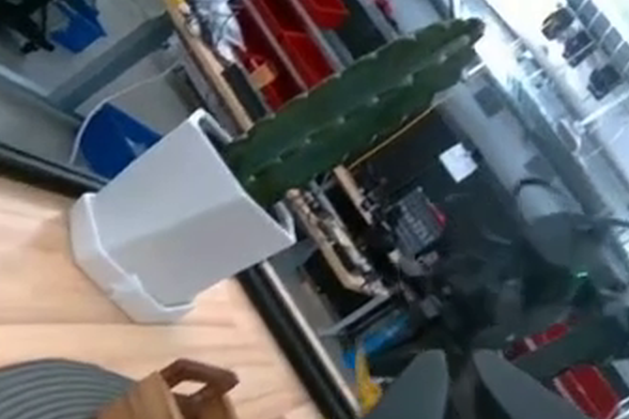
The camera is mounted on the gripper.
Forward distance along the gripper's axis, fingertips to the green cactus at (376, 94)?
0.403 meters

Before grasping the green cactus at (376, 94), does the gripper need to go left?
Yes

